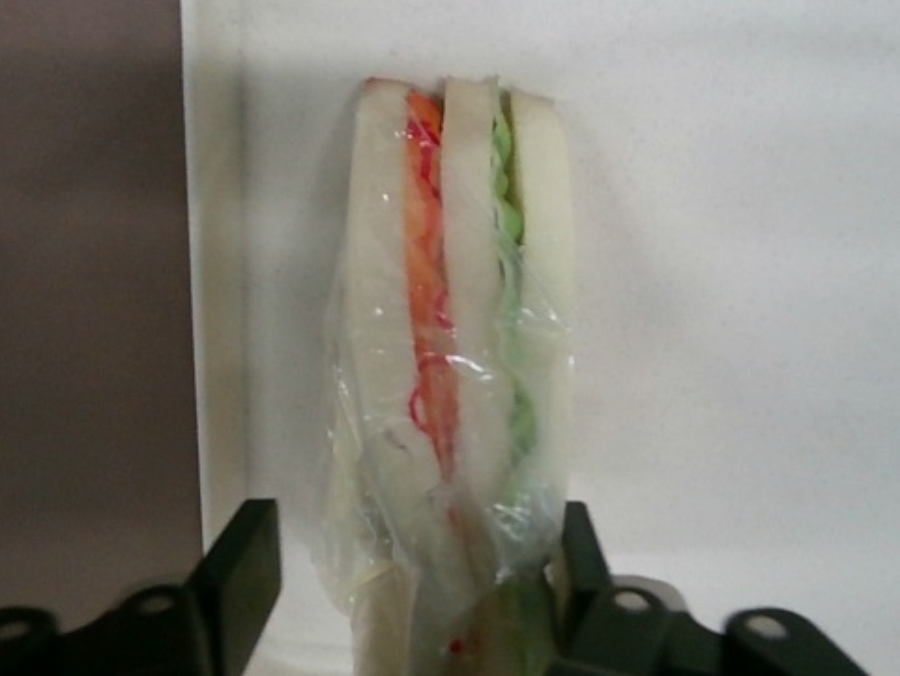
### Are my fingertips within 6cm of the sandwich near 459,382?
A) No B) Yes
B

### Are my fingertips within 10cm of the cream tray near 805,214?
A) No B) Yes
A

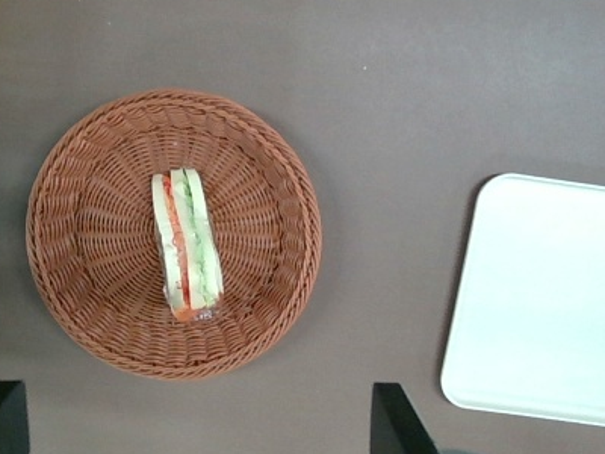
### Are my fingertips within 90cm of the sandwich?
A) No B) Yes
B

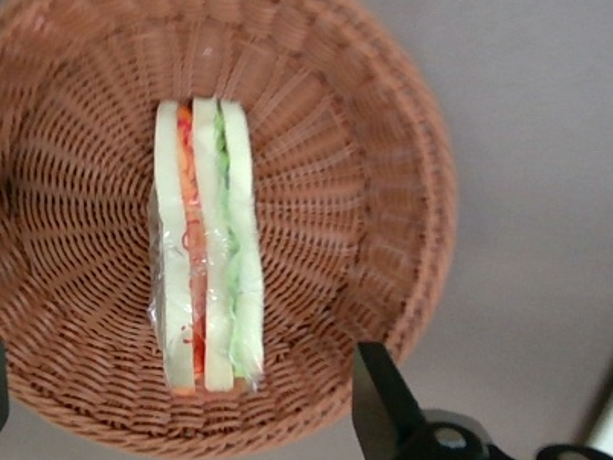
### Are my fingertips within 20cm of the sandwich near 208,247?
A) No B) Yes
B

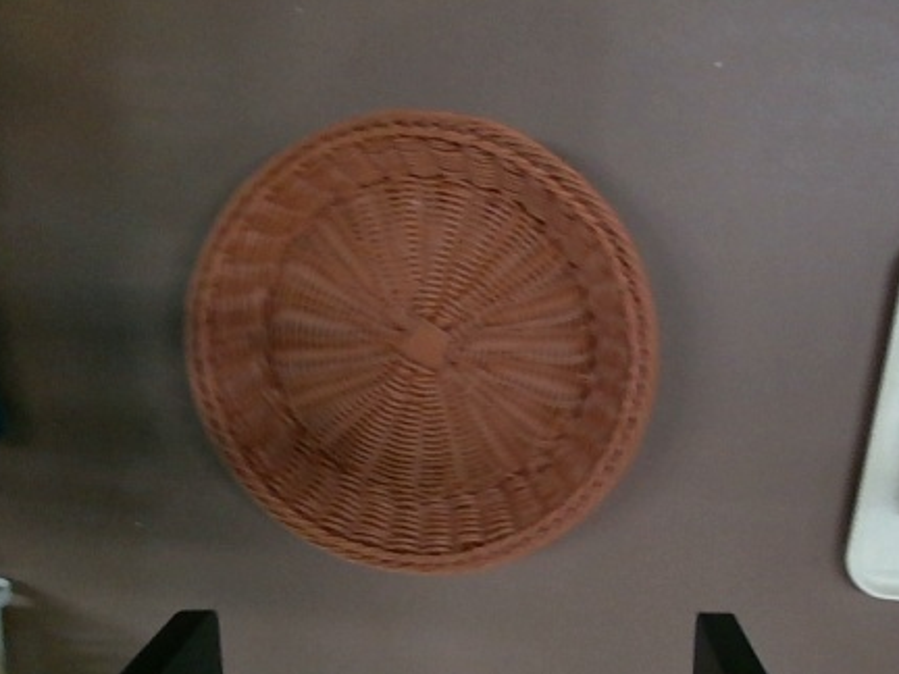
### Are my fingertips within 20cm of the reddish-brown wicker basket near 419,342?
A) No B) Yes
A

